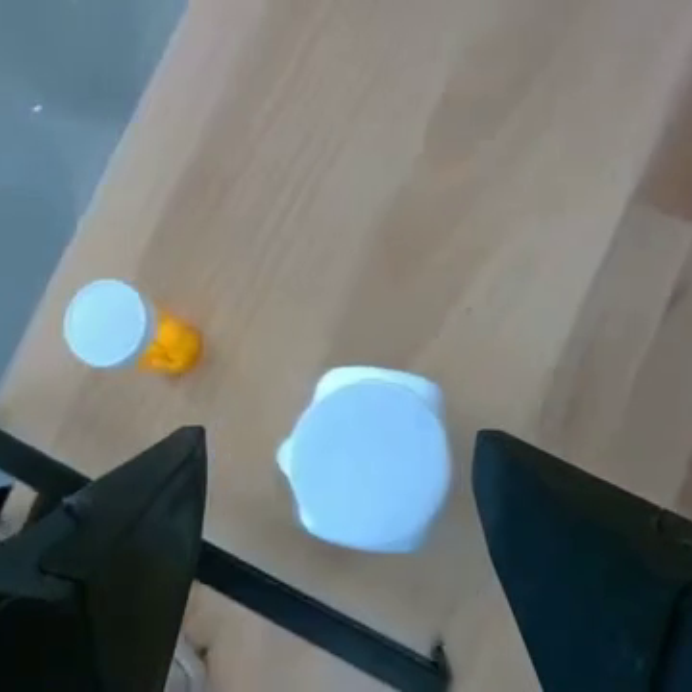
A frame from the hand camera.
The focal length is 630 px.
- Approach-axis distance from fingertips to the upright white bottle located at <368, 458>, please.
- 0.033 metres
